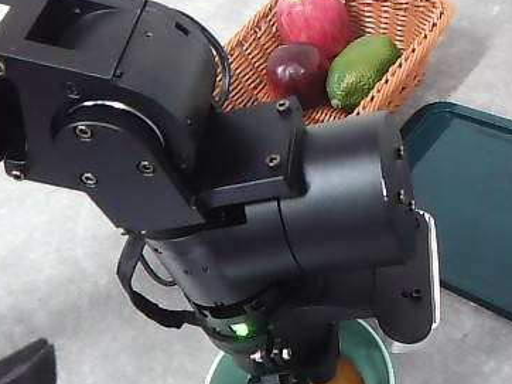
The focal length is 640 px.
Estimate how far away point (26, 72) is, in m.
0.195
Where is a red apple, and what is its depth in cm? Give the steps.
Position in the image: (311, 14)
Opposite edges: (281, 33), (345, 12)
Apparent span = √((345 - 281)² + (33 - 12)²) = 67 px
Actual span ≈ 6.4 cm
Distance = focal length · actual span / apparent span = 640 · 6.4 / 67 = 61.1 cm
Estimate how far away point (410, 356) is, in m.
0.434
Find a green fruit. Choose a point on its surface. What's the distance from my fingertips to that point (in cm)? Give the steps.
Where the fingertips would meet: at (295, 358), depth ≈ 12.3 cm
Green fruit: at (355, 71), depth ≈ 54.8 cm
Forward = object depth - fingertip depth = 54.8 - 12.3 = 42.5 cm
Right of the fingertips ≈ 5.5 cm
Down from the fingertips ≈ -14.4 cm
Total distance = √(forward² + right² + down²) = √(42.5² + 5.5² + (-14.4)²) = 45.2 cm
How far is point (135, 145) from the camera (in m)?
0.202
